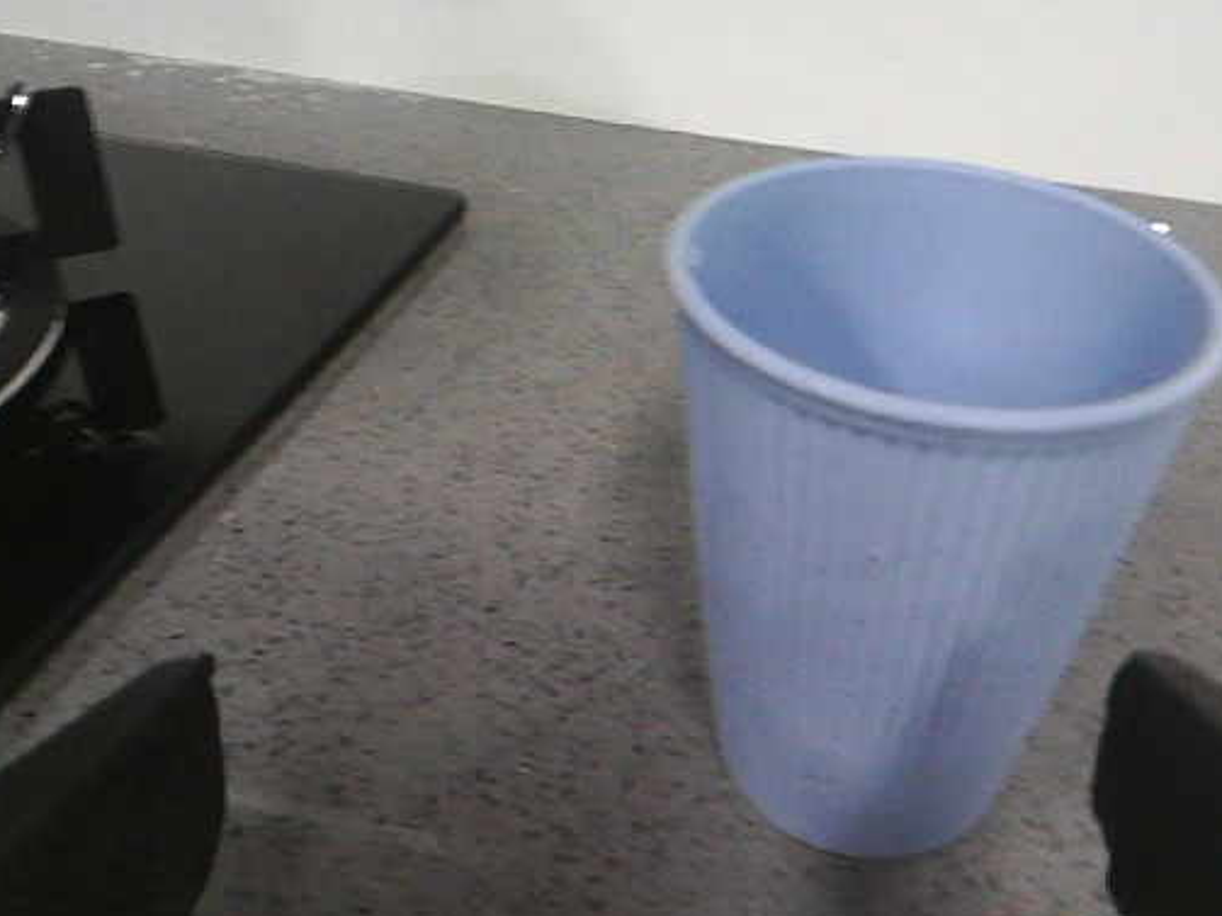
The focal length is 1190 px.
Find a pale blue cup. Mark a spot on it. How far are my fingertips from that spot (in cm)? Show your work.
Where the fingertips would meet: at (686, 742), depth ≈ 11.7 cm
Pale blue cup: at (938, 494), depth ≈ 15.3 cm
Ahead = object depth - fingertip depth = 15.3 - 11.7 = 3.6 cm
Right of the fingertips ≈ 3.3 cm
Down from the fingertips ≈ -2.2 cm
Distance = √(ahead² + right² + down²) = √(3.6² + 3.3² + (-2.2)²) = 5.4 cm
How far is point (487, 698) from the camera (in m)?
0.241
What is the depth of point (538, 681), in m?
0.245
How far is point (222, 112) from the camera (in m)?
0.479
